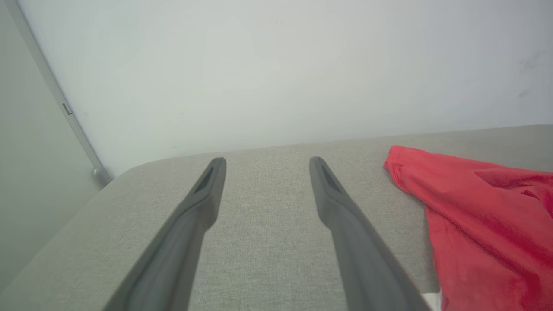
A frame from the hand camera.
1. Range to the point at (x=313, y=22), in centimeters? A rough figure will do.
53
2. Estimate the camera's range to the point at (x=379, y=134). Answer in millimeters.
674
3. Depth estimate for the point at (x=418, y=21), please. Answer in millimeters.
527
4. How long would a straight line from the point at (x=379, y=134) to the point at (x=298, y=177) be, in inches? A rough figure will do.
18
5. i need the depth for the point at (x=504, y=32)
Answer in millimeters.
531
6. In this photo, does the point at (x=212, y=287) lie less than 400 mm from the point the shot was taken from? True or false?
True
